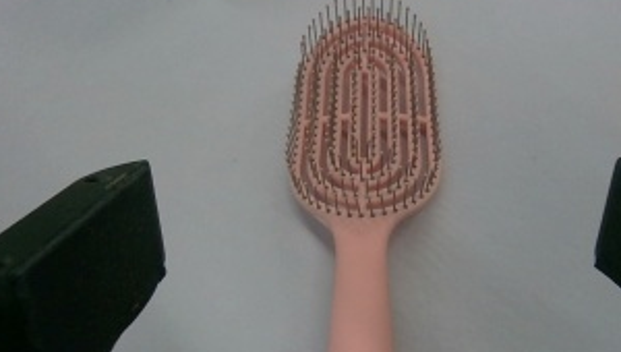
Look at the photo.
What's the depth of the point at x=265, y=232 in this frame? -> 210 millimetres
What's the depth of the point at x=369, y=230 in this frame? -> 182 millimetres
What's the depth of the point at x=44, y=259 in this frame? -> 62 millimetres
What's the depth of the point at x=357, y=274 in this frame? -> 172 millimetres
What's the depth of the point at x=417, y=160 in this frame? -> 203 millimetres
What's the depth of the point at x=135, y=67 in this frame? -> 276 millimetres
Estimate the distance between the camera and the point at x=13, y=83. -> 285 millimetres
